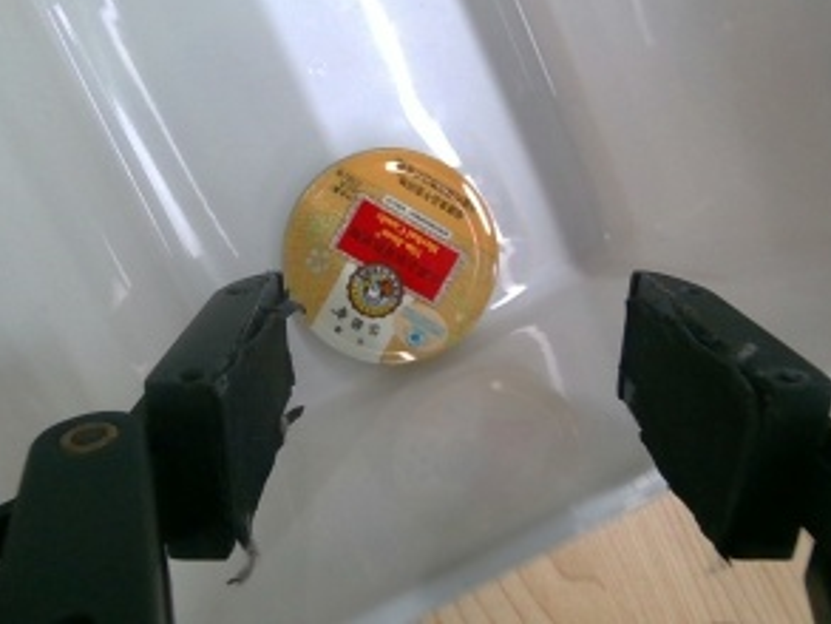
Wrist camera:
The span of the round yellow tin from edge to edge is 72 millimetres.
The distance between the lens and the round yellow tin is 207 millimetres.
